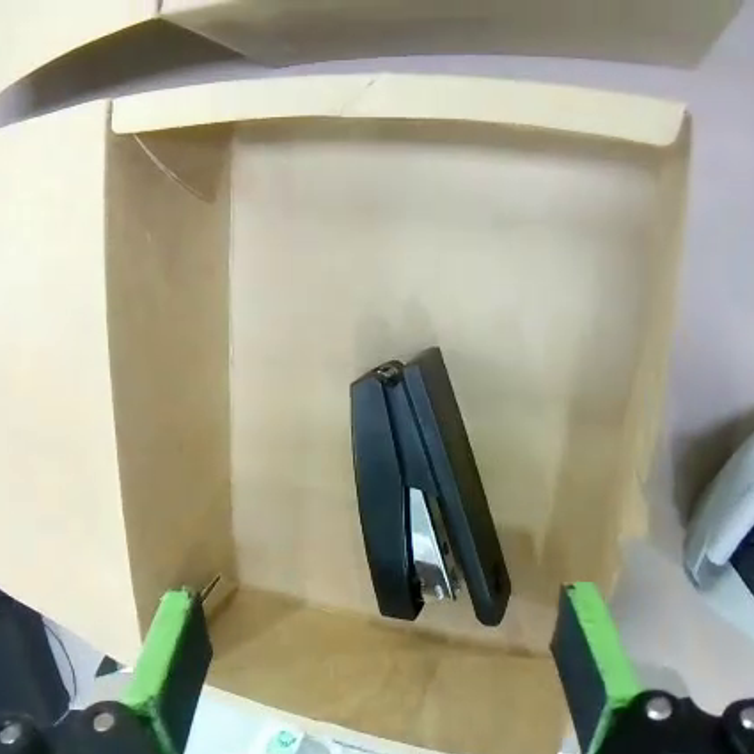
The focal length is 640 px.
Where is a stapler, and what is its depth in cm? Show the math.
Pixel: (424, 488)
Edge pixels: (383, 364), (444, 596)
Apparent size = √((444 - 383)² + (596 - 364)²) = 240 px
Actual size ≈ 10.4 cm
Depth = focal length · actual size / apparent size = 640 · 10.4 / 240 = 27.7 cm
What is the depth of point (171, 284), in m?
0.249
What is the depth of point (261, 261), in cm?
27.8
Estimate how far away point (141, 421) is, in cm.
24.6
